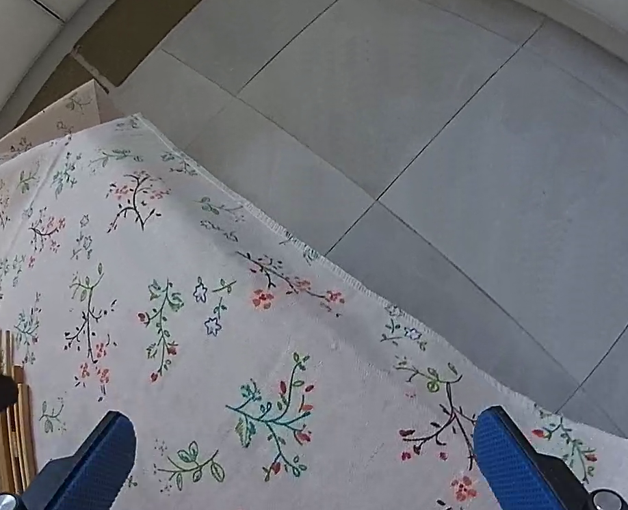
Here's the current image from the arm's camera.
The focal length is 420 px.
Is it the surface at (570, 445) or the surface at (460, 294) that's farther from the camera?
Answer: the surface at (460, 294)
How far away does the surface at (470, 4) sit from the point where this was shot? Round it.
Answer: about 20 in
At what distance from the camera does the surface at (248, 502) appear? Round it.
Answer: about 7 in
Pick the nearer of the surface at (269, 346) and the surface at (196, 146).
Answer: the surface at (269, 346)
